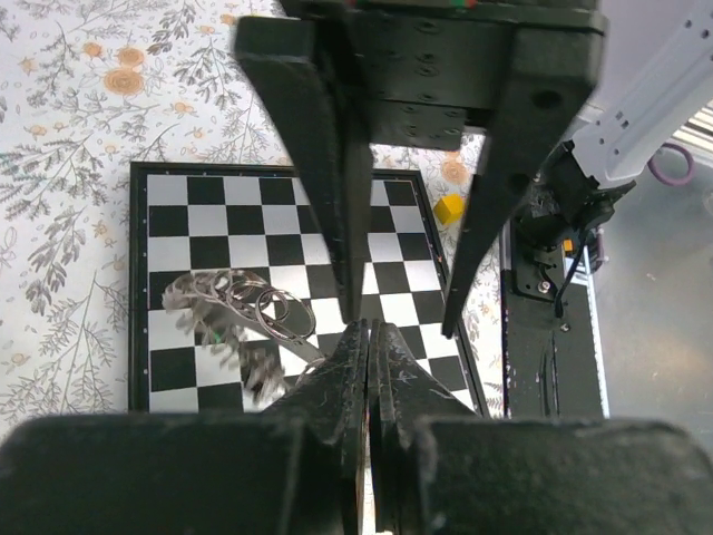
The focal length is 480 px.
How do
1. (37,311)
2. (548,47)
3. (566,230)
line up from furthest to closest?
(566,230) > (37,311) > (548,47)

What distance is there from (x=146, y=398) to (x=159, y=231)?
15.5 centimetres

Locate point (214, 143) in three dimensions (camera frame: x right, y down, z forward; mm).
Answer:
(-158, -138, 544)

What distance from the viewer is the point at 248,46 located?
0.384 ft

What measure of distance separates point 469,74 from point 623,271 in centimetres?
59.4

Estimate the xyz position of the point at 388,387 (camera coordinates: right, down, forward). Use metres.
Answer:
(0.006, 0.023, 0.090)

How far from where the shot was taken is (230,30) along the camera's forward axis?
63.2 centimetres

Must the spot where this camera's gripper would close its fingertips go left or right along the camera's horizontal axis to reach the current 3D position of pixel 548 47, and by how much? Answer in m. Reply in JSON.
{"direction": "right", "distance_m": 0.037}

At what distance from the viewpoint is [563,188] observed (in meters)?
0.504

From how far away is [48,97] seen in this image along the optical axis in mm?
514

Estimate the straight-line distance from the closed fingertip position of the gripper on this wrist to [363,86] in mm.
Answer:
78

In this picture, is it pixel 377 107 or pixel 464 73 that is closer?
pixel 464 73

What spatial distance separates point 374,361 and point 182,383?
33.8cm

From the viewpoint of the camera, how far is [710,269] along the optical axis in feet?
2.224

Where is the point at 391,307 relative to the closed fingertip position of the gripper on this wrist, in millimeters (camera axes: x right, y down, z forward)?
(30, 20, 336)

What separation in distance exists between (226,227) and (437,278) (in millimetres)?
224

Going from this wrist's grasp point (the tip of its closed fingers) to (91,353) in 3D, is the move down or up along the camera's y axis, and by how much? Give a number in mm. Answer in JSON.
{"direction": "down", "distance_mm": 53}

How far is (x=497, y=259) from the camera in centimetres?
57.9

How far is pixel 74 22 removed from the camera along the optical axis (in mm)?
568

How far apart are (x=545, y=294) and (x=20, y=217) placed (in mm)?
550

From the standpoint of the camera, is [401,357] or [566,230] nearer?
[401,357]

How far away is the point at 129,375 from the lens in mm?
392

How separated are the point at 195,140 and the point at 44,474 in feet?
1.812

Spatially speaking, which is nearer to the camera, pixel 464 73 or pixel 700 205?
pixel 464 73

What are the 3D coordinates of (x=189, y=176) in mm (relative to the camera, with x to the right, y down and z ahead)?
(-167, -91, 493)

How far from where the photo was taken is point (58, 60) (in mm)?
538

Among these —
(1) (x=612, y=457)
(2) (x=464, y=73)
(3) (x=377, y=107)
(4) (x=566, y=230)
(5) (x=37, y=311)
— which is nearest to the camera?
(1) (x=612, y=457)
